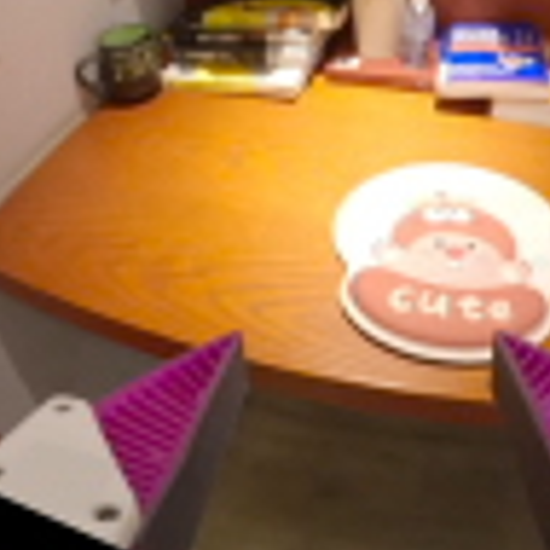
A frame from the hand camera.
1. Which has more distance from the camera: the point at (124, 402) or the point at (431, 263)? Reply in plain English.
Of the point at (431, 263) and the point at (124, 402), the one sitting further away is the point at (431, 263).
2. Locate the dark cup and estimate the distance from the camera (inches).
(118, 66), 25 in
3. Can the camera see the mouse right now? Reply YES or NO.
NO
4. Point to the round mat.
(454, 257)
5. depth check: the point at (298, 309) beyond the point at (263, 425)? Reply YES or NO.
NO
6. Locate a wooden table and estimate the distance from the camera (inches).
(176, 240), 19 in
